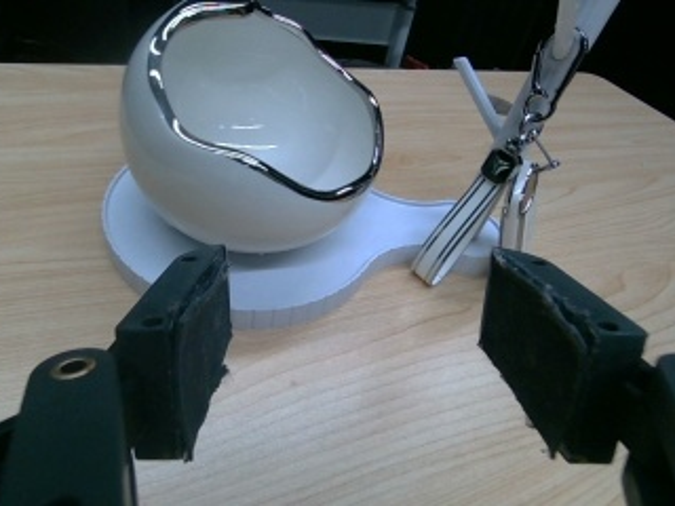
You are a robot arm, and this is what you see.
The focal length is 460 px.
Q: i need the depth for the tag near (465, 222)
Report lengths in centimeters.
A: approximately 26.7 centimeters
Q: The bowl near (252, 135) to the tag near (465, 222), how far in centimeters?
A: approximately 13.7 centimeters
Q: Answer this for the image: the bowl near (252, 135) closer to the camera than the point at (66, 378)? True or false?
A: false
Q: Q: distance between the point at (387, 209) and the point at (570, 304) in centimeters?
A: approximately 23.9 centimeters
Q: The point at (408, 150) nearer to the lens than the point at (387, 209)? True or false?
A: false
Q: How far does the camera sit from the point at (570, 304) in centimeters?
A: approximately 7.8 centimeters
